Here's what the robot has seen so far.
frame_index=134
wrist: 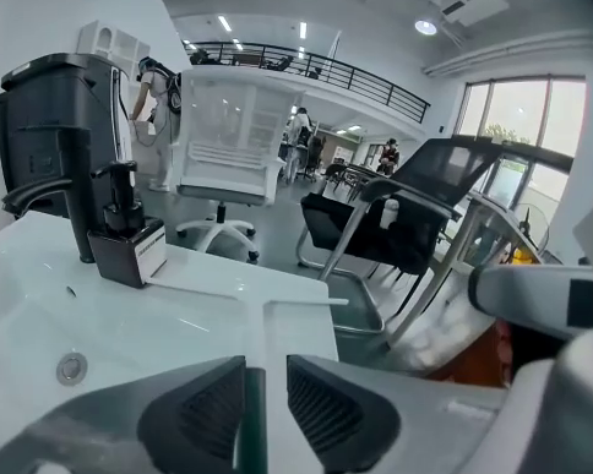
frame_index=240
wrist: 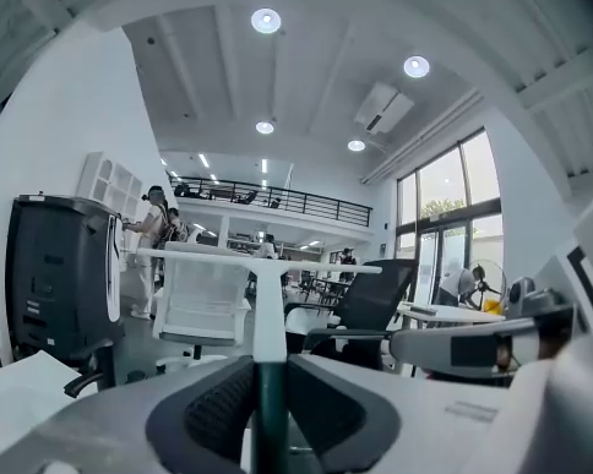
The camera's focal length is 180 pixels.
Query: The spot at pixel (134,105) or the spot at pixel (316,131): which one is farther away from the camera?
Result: spot at pixel (316,131)
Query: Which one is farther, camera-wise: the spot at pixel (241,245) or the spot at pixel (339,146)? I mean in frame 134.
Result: spot at pixel (339,146)
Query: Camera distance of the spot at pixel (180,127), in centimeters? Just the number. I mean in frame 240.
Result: 490.3
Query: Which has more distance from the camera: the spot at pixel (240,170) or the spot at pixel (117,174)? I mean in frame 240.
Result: spot at pixel (240,170)
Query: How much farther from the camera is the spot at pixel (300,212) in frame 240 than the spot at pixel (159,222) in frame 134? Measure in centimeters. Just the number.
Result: 559.7
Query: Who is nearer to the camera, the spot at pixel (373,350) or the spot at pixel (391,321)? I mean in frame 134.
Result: spot at pixel (373,350)
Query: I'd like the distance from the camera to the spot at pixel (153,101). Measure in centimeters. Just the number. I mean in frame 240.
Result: 404.8
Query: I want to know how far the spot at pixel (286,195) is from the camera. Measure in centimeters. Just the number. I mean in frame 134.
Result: 258.8
